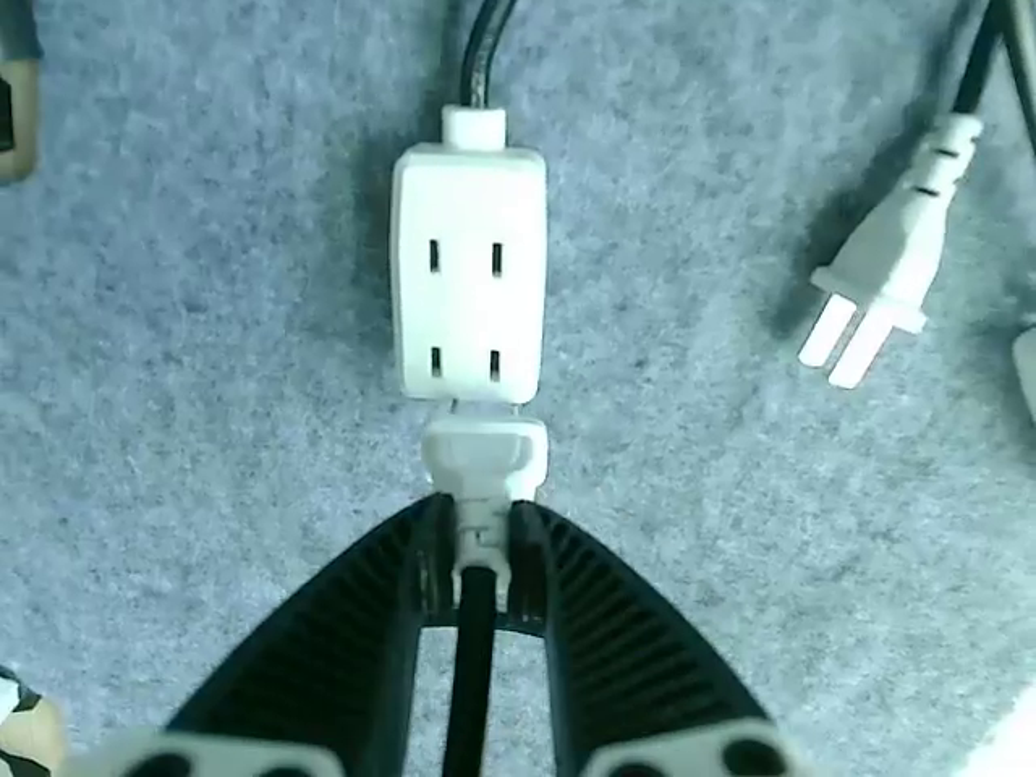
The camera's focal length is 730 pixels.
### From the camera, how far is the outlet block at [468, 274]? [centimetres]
14.0

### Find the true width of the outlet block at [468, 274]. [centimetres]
3.0

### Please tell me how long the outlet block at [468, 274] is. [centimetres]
5.6

